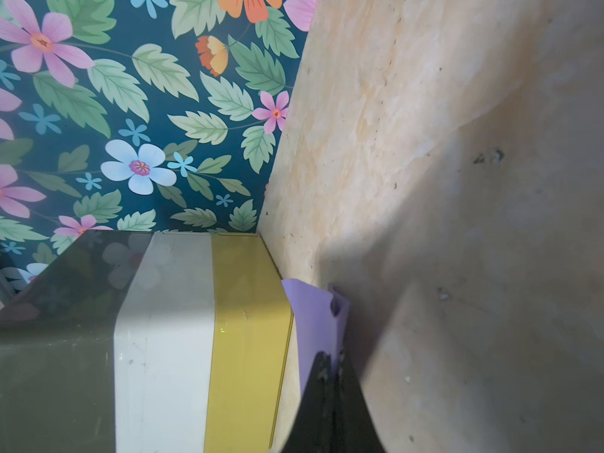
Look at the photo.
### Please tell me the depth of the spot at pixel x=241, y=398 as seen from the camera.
About 0.276 m.

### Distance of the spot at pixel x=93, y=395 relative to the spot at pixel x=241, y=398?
About 0.124 m.

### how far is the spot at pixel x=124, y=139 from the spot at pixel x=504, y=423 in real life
About 0.437 m.

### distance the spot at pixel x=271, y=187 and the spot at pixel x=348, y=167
About 0.223 m.

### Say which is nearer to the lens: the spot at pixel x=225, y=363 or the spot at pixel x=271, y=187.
The spot at pixel x=225, y=363.

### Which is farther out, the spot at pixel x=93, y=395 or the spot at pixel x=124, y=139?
The spot at pixel x=124, y=139.

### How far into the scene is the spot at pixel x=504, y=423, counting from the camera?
About 0.083 m.

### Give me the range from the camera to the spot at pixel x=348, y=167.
About 0.189 m.

